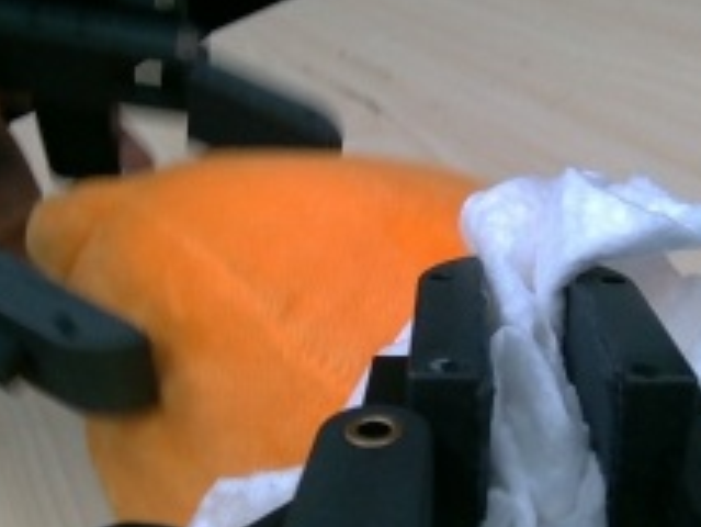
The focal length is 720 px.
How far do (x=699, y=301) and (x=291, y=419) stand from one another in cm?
6.4

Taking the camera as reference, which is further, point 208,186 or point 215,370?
point 208,186

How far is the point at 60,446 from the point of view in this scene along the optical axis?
0.262 m

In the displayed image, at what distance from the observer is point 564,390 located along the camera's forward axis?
0.085 metres

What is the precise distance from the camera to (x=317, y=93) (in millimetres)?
414

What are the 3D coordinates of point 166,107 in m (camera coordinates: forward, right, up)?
(0.176, -0.043, 0.037)

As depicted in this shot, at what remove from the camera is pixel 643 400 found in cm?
6.9

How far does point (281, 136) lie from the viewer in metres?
0.166

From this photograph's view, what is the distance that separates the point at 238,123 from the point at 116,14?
0.137 ft

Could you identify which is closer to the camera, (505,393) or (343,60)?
(505,393)

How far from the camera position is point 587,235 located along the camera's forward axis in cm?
9.3

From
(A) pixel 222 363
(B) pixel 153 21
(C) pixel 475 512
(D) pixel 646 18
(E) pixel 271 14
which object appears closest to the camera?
(C) pixel 475 512

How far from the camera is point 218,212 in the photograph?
0.126 metres

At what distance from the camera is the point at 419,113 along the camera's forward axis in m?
0.369

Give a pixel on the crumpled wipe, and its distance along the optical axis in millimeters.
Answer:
(541,413), 82 millimeters

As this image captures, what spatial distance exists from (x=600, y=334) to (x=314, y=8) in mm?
477

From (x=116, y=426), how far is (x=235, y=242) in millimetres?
35

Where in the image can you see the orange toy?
(245, 298)

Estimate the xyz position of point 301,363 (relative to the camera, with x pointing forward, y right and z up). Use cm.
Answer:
(9.9, -0.6, -1.4)
